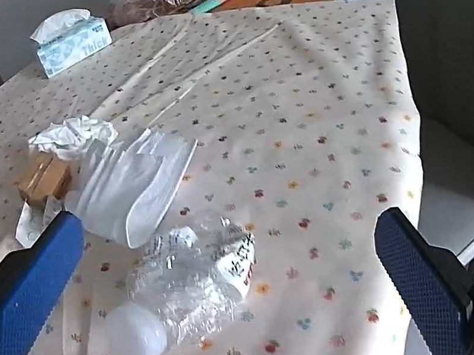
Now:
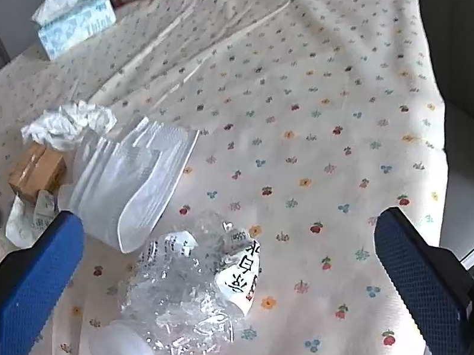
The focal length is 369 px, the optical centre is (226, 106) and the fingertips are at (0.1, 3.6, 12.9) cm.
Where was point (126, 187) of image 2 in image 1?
[131, 190]
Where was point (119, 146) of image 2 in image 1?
[125, 153]
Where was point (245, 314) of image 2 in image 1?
[243, 297]
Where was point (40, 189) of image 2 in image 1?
[49, 195]
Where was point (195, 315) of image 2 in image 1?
[199, 296]
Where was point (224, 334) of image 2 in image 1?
[226, 314]
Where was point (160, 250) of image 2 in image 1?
[164, 243]
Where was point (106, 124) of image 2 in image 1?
[108, 136]
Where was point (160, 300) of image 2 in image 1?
[166, 284]
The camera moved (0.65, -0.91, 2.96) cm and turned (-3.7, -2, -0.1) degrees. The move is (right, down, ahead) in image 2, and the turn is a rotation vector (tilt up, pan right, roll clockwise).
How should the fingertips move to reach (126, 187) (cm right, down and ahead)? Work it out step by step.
In image 1: (131, 190)
Lens distortion: small
Without the rotation = (131, 190) rotated by (3.7, 2, 0.1) degrees = (146, 165)
Disparity in y = 165 - 187 = -22 px
Pixels from centre = 165 - 106 = 59 px
Depth = (focal length · move down - pixels from centre · move ahead) / disparity = (369 · (-0.91) - 59 · 2.96) / (-22) = (-335.79 - 174.64) / (-22) = -510.43 / (-22) = 23.2 cm
Right of the camera ≈ -6.6 cm
Down from the camera ≈ 5.3 cm
From the fingertips = (right, down, depth) - fingertips = (-6.6, 5.3, 23.2) - (0.1, 3.6, 12.9) = (-6.7, 1.7, 10.3) cm
Between the fingers? no
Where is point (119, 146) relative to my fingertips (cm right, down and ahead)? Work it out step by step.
In image 1: (125, 153)
Lens distortion: small
Without the rotation = (125, 153) rotated by (3.7, 2, 0.1) degrees = (139, 128)
Disparity in x = 139 - 119 = 20 px
Pixels from centre = 139 - 226 = -87 px
Depth = (focal length · move right - pixels from centre · move ahead) / disparity = (369 · 0.65 - (-87) · 2.96) / 20 = (239.85 - (-257.52)) / 20 = 497.37 / 20 = 24.9 cm
Right of the camera ≈ -7.5 cm
Down from the camera ≈ 2.8 cm
From the fingertips = (right, down, depth) - fingertips = (-7.5, 2.8, 24.9) - (0.1, 3.6, 12.9) = (-7.6, -0.8, 12.0) cm
Between the fingers? no
